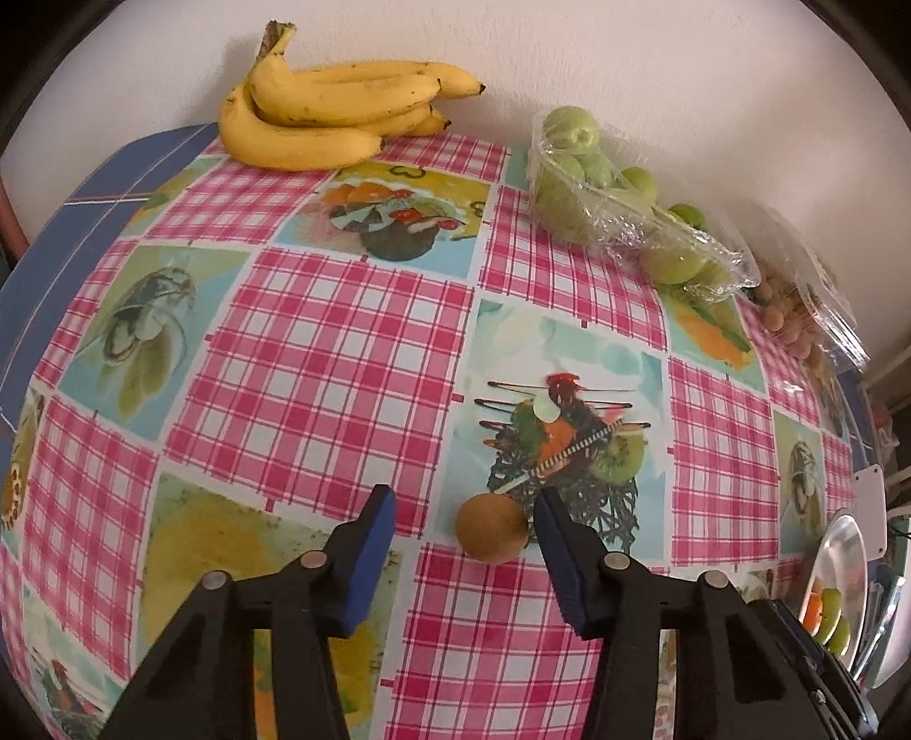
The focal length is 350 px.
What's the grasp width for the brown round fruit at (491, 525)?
2.5 cm.
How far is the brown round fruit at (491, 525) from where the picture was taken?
11.3 cm.
